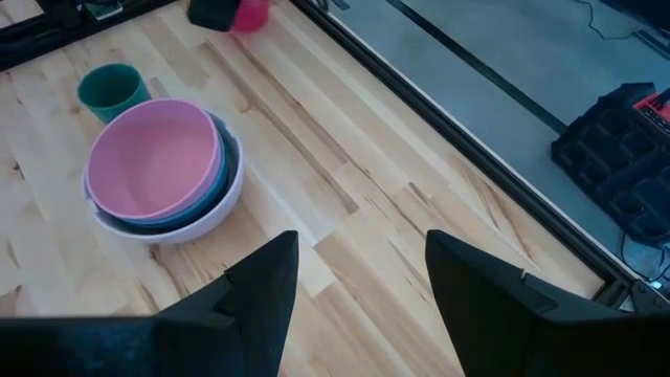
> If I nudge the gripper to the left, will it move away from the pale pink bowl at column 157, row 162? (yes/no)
No.
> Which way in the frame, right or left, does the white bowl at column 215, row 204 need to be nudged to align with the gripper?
Right.
